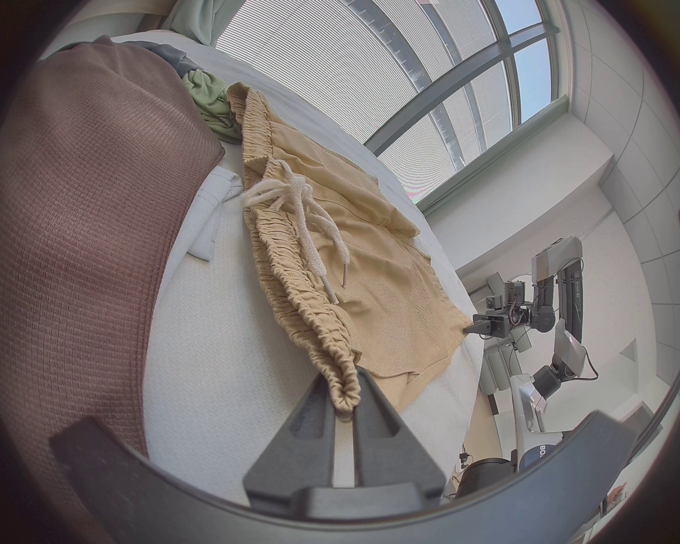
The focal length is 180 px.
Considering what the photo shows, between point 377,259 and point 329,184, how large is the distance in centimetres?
10.2

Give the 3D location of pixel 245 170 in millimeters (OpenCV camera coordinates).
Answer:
(-76, -82, 126)

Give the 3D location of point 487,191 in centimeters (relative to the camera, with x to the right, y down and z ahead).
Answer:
(160.4, -88.7, 154.9)

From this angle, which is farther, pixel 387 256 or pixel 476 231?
pixel 476 231

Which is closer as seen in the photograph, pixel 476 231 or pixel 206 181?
pixel 206 181

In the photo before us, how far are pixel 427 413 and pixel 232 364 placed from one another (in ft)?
0.668

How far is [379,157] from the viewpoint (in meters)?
1.373

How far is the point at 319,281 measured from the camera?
103mm

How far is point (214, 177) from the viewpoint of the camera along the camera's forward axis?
10.9 cm

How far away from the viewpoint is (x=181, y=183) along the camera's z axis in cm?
7.9

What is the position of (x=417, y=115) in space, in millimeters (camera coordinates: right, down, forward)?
(586, -1187, 1048)

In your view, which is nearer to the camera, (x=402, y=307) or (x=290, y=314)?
(x=290, y=314)

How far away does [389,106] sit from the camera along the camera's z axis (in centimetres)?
105.1

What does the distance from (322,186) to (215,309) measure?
6.24 inches

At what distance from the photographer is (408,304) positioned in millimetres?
234

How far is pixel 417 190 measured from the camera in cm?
178.9

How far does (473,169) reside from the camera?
1.530 metres

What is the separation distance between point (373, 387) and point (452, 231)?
223.3 cm

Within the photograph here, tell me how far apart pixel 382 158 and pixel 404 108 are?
1.479ft

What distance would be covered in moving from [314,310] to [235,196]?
114 millimetres

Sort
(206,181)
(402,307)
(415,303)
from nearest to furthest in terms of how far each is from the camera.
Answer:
(206,181) < (402,307) < (415,303)

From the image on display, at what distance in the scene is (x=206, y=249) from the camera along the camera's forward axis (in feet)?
0.304

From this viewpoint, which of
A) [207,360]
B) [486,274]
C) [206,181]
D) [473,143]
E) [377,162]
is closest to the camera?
[207,360]
